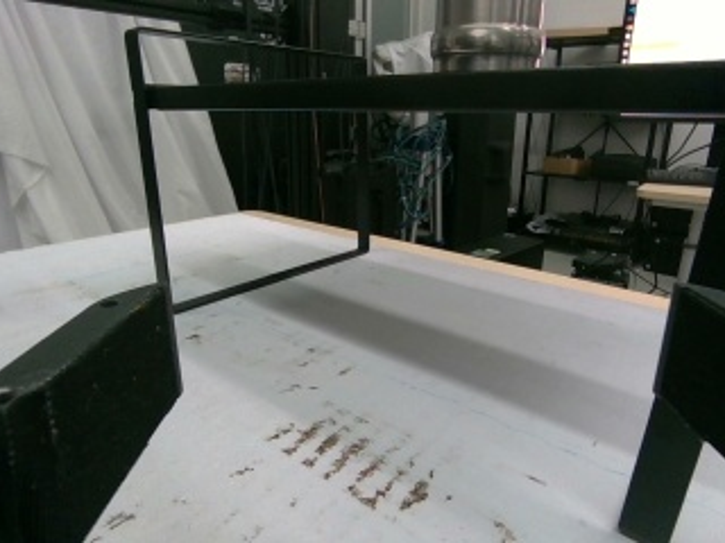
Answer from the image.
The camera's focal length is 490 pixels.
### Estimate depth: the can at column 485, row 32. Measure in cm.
17.0 cm.

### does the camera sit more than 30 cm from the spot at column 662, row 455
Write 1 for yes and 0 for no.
0

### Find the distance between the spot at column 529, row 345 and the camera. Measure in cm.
29.8 cm.

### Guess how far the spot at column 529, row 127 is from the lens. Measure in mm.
3137 mm.

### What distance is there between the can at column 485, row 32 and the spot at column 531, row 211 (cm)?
344.9 cm.

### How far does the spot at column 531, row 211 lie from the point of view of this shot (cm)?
341.0 cm.

